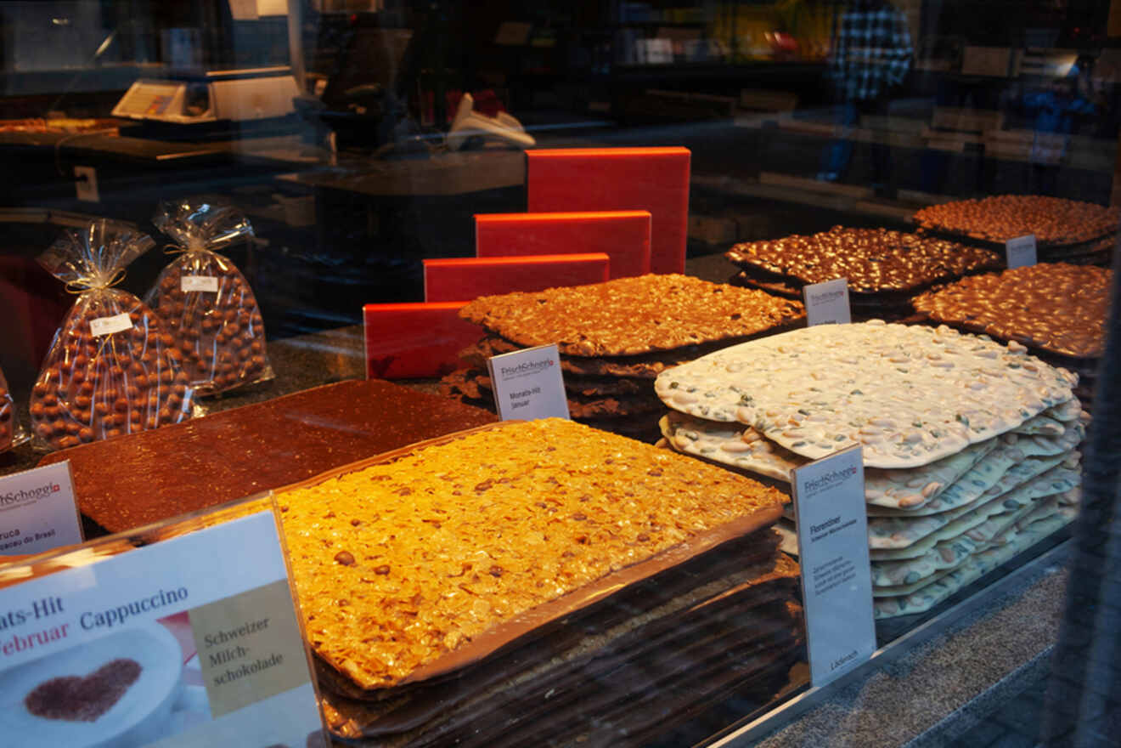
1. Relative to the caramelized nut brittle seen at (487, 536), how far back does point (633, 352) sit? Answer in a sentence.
The distance from the camera to point (633, 352) exceeds that to the caramelized nut brittle seen at (487, 536) by 1.1 feet.
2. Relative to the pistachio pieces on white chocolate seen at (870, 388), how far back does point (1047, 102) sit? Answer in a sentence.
The distance from the camera to point (1047, 102) exceeds that to the pistachio pieces on white chocolate seen at (870, 388) by 1.3 feet.
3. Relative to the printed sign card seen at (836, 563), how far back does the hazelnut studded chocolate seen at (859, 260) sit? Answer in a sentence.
The distance from the camera to the hazelnut studded chocolate seen at (859, 260) exceeds that to the printed sign card seen at (836, 563) by 2.1 feet.
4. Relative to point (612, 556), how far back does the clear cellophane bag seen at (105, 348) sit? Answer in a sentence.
The distance from the camera to the clear cellophane bag seen at (105, 348) exceeds that to point (612, 556) by 1.4 feet.
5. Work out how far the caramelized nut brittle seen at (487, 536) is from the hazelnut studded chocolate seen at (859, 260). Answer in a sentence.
The vector from the caramelized nut brittle seen at (487, 536) to the hazelnut studded chocolate seen at (859, 260) has a length of 2.7 feet.
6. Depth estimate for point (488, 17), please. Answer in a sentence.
In this image, the depth of point (488, 17) is roughly 5.6 feet.
